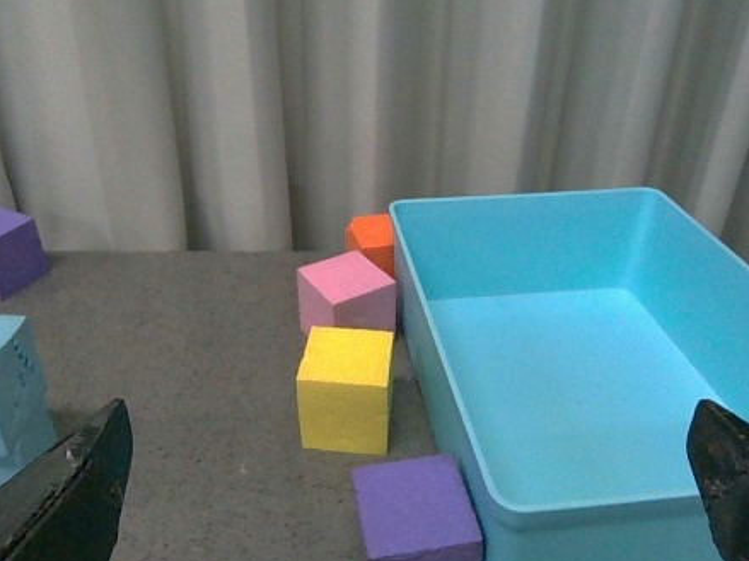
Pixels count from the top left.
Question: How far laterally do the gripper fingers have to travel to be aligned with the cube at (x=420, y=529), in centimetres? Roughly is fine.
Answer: 3 cm to the right, more or less.

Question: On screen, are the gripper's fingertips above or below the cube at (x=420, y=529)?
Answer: In the shot, the gripper's fingertips are above the cube at (x=420, y=529).

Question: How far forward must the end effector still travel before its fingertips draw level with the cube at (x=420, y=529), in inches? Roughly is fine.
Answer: Around 6 in forward.

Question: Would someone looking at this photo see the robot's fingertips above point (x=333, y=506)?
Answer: Yes.

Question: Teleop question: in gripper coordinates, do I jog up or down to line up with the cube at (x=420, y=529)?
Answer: It's down.

